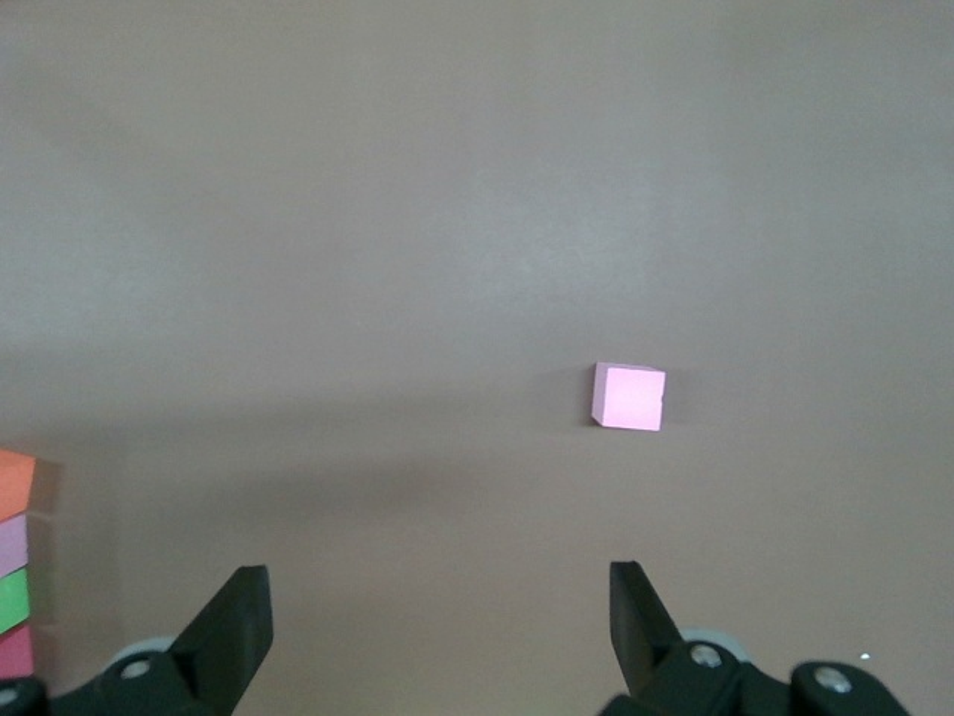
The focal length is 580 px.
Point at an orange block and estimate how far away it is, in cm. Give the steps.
Location: (18, 466)
Endpoints: (17, 454), (17, 513)
Size in pixels = 513 - 454 = 59 px
Physical size: about 7.1 cm
Depth = focal length * physical size / size in pixels = 580 * 7.1 / 59 = 69.8 cm
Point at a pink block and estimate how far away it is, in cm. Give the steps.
Location: (628, 391)
Endpoints: (625, 428), (631, 366)
Size in pixels = sqrt((631 - 625)^2 + (428 - 366)^2) = 62 px
Physical size: about 6.5 cm
Depth = focal length * physical size / size in pixels = 580 * 6.5 / 62 = 60.8 cm
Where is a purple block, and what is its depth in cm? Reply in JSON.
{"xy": [11, 528], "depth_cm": 65.9}
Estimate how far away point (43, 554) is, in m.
0.666
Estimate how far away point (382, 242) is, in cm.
63.8
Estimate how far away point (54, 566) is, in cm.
66.8
